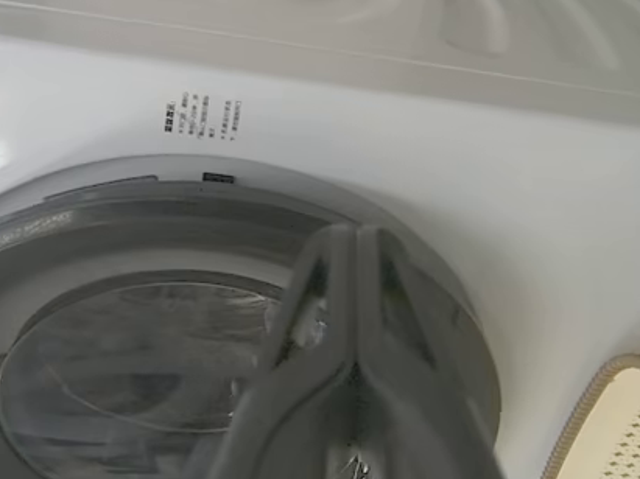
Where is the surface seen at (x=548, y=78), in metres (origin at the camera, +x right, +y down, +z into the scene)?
(0.156, -0.109, 0.510)

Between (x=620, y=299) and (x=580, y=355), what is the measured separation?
0.061m

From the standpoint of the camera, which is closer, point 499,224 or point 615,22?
point 499,224

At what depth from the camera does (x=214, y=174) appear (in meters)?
0.472

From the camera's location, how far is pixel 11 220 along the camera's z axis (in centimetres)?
45.8

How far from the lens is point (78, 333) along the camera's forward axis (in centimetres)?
56.6

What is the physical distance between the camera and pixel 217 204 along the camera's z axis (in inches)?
17.71

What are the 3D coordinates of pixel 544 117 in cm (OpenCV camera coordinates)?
(14.1, -7.6, 47.3)

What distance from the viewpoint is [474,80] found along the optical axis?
48.6 cm

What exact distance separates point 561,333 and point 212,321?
0.262 m

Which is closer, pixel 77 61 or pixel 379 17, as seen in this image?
pixel 77 61

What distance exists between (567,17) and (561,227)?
0.641 ft

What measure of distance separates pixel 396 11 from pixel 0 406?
1.399 feet

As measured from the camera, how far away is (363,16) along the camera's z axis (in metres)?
0.538

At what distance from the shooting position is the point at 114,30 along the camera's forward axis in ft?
1.484

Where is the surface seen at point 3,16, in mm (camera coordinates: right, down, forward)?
(-187, -131, 440)

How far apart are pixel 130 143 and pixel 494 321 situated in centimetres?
29.5

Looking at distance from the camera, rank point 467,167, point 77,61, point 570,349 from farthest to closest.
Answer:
point 570,349
point 467,167
point 77,61

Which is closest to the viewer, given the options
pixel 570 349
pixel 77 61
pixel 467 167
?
pixel 77 61

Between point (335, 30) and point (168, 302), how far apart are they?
222 mm

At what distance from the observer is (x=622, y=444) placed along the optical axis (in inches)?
25.51

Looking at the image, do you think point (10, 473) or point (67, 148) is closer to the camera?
point (67, 148)

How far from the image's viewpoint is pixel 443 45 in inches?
20.53
